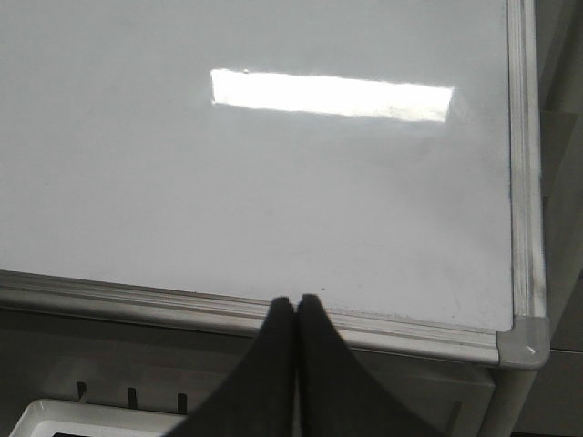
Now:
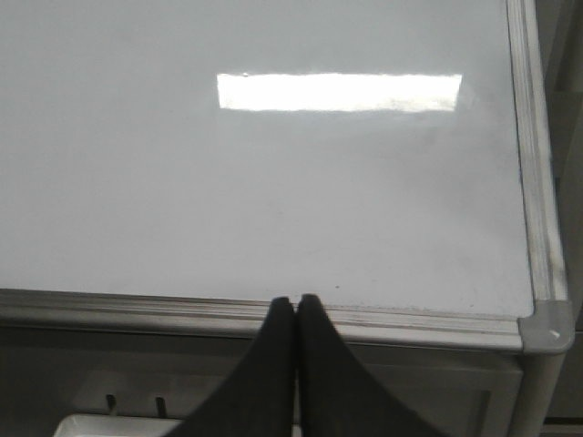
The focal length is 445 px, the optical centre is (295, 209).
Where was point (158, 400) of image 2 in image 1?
[129, 390]
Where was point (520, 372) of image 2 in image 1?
[492, 386]
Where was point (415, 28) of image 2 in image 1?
[418, 37]
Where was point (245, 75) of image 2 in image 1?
[245, 71]
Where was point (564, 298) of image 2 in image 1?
[542, 315]
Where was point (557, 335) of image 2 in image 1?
[533, 351]
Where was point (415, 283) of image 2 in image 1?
[400, 290]
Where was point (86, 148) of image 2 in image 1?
[75, 129]
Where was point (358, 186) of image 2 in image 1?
[350, 189]
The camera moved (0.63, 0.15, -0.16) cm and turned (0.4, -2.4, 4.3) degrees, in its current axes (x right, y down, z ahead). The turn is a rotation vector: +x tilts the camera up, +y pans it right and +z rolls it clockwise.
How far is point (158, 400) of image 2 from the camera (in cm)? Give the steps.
Same point in image 1: (129, 390)
Lens distortion: small
Without the rotation = (129, 390) rotated by (-0.4, 2.4, -4.3) degrees = (163, 402)
Disparity in x = 163 - 158 = 5 px, too small to triangulate
Depth by eye ≈ 36.2 cm
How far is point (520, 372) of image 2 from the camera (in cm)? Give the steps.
Same point in image 1: (492, 386)
Lens distortion: small
Without the rotation = (492, 386) rotated by (-0.4, 2.4, -4.3) degrees = (529, 377)
Disparity in x = 529 - 520 = 9 px, too small to triangulate
Depth by eye ≈ 28.8 cm
